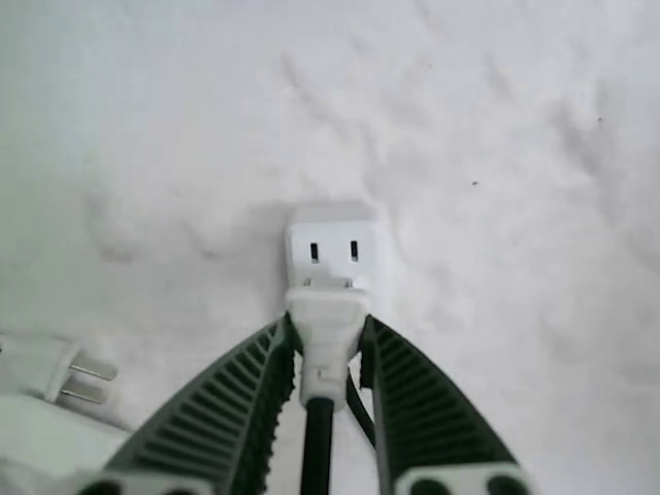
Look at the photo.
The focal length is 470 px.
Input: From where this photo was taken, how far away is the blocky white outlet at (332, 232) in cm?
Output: 14.2 centimetres
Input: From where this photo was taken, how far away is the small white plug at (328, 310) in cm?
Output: 12.4 centimetres
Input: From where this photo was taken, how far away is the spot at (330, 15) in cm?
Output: 12.9 centimetres
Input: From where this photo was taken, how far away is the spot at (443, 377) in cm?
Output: 10.2 centimetres
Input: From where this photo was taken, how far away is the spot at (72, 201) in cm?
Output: 15.6 centimetres
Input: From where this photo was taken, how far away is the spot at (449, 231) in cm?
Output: 14.9 centimetres
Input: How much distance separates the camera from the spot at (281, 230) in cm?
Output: 15.7 centimetres
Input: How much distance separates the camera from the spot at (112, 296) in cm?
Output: 16.8 centimetres
